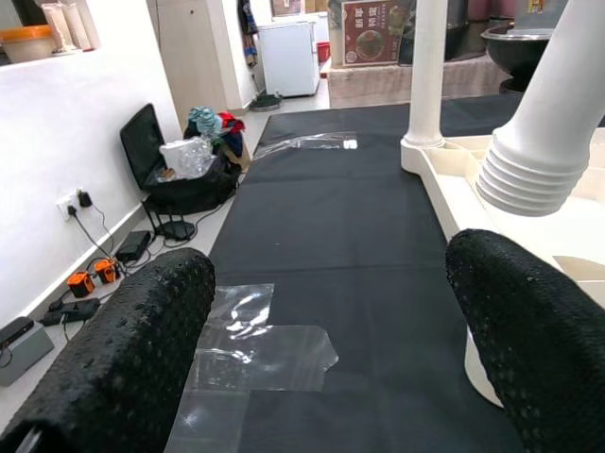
point 67,19 camera distance (m)	1.478
closer: point 499,52 or point 571,266	point 571,266
point 224,236 or point 579,327 in front	point 579,327
far object point 204,413 vs point 5,314	point 5,314
point 571,266 ↔ point 204,413 distance (m)	0.261
